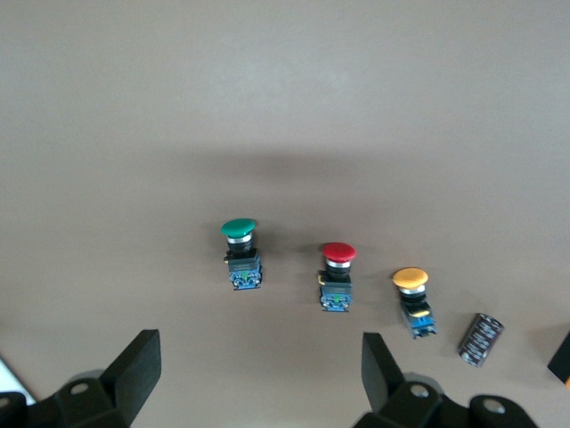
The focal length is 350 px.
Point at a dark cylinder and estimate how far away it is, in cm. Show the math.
Location: (479, 339)
Opposite edges: (465, 361), (492, 317)
Size in pixels = sqrt((492 - 465)^2 + (361 - 317)^2) = 52 px
Physical size ≈ 6.6 cm
Depth = focal length * physical size / size in pixels = 350 * 6.6 / 52 = 44.4 cm
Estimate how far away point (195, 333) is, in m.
0.449
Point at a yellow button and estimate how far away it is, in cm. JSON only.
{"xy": [412, 299], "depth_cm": 40.7}
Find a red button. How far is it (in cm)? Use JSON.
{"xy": [337, 276], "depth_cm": 40.1}
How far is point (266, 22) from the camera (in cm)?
34.9
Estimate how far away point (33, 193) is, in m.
0.397
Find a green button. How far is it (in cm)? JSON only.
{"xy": [240, 254], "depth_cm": 39.6}
